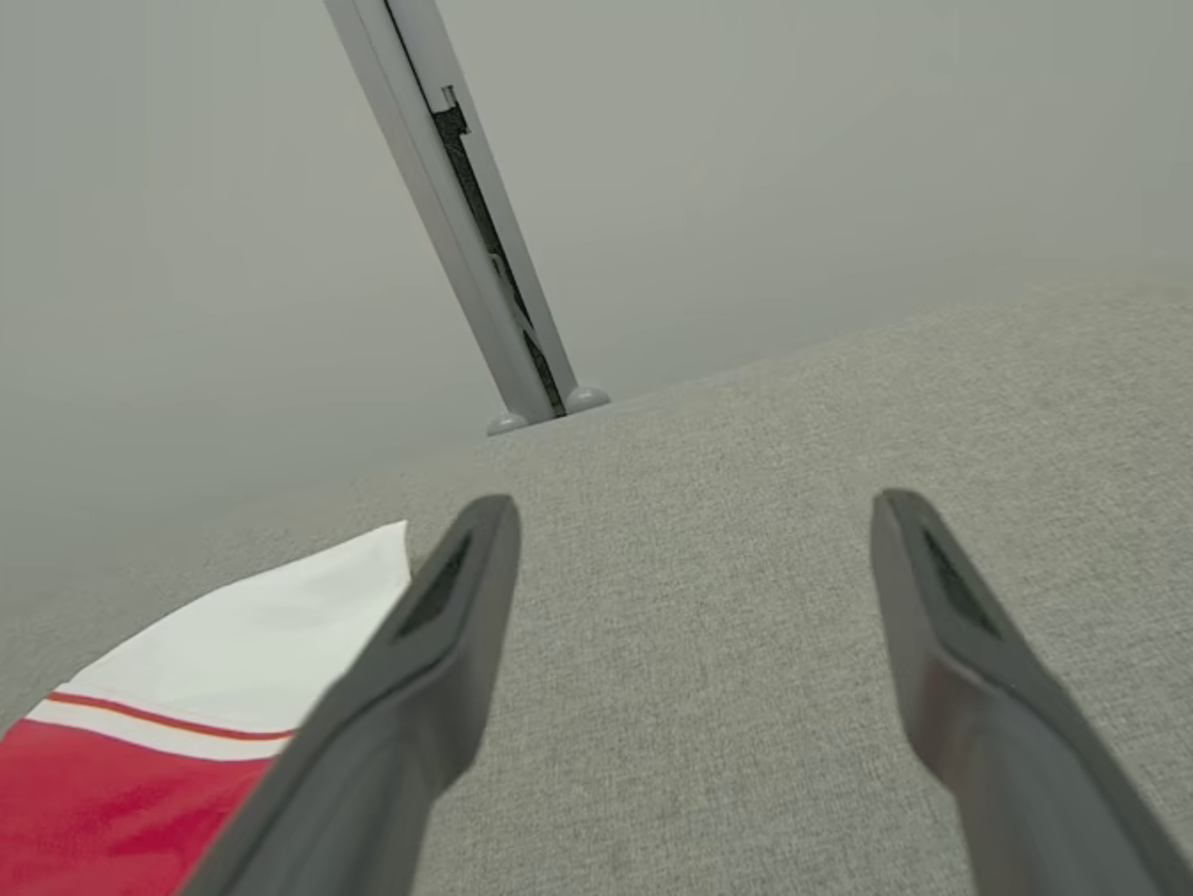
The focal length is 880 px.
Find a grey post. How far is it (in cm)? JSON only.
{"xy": [399, 87], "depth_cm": 62.8}
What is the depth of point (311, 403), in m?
0.74
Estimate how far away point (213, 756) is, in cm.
27.3
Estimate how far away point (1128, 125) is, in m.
0.68
